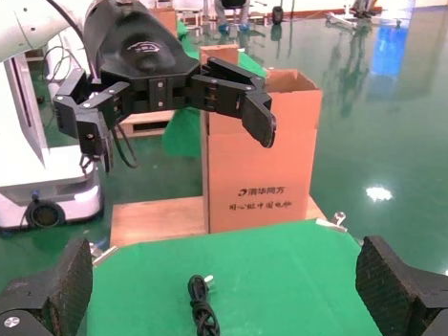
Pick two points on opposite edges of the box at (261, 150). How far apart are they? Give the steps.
Actual size: about 44.2 cm
Endpoints: (203, 153), (314, 148)
Size in the image = sqrt((314 - 203)^2 + (153 - 148)^2) = 111 px
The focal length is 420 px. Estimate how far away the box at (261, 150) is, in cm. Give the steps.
Depth = focal length * actual size / size in the image = 420 * 44.2 / 111 = 167.2 cm
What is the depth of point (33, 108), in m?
2.27
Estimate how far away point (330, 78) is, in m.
4.01
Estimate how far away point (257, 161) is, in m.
1.65
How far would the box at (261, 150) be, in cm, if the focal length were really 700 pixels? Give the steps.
Depth = focal length * actual size / size in the image = 700 * 44.2 / 111 = 278.7 cm
